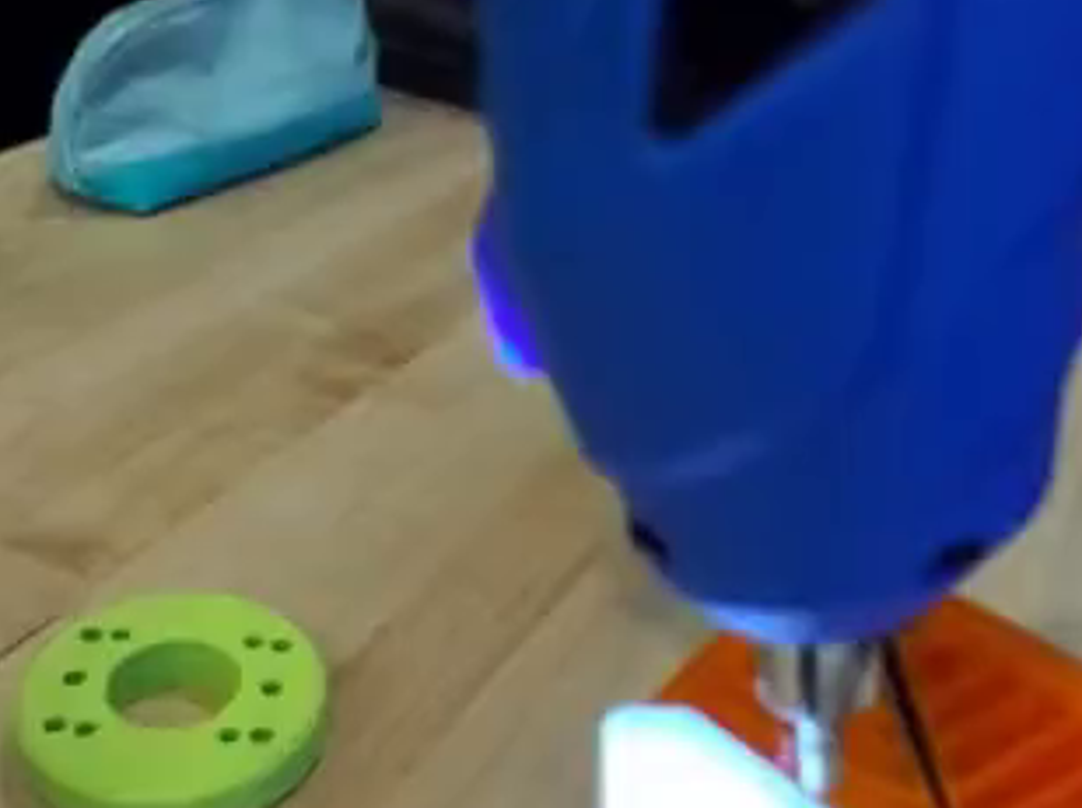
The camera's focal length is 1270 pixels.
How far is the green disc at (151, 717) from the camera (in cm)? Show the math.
True size ≈ 8.4 cm
Edge pixels: (19, 717), (323, 717)
Apparent size = 323 − 19 = 304 px
Depth = focal length × true size / apparent size = 1270 × 8.4 / 304 = 35.1 cm
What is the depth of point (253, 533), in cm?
46.5
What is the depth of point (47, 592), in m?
0.429
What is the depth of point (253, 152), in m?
0.707
